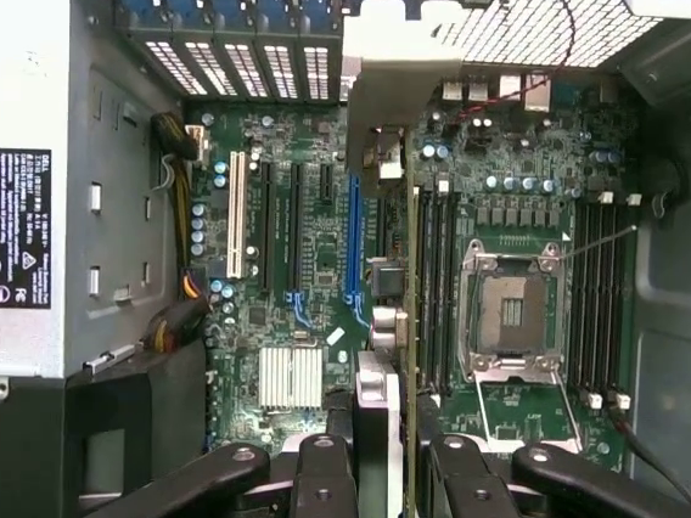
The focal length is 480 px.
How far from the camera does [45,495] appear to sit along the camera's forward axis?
0.19 m

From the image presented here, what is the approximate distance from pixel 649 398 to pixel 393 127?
31.1cm

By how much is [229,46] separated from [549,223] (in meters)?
0.24

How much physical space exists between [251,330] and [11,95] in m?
0.20

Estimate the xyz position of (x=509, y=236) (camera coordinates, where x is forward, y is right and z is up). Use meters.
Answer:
(0.343, 0.118, 0.016)

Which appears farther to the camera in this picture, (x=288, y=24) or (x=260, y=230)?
(x=260, y=230)

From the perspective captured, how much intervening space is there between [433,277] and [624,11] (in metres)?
0.19

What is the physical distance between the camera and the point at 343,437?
0.386ft

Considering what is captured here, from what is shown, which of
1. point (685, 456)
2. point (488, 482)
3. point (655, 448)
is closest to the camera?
point (488, 482)

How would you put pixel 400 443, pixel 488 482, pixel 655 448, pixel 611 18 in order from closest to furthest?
pixel 488 482, pixel 400 443, pixel 611 18, pixel 655 448

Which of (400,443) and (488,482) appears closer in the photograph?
(488,482)

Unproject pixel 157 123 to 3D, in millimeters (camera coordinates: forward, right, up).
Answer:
(268, -105, 76)

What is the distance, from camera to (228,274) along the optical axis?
1.060 feet

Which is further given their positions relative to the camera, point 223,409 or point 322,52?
point 223,409

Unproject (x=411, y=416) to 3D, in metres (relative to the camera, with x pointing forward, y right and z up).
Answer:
(0.122, 0.017, -0.041)

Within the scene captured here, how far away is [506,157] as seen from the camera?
34.2 centimetres

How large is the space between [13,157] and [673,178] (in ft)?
1.22

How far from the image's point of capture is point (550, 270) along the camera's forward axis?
0.34 m

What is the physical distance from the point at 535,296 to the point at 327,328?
0.15 metres

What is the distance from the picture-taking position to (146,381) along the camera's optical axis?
22.3 cm

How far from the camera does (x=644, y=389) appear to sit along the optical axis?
1.096 feet

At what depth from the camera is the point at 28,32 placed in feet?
0.63

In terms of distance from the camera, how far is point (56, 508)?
194 mm
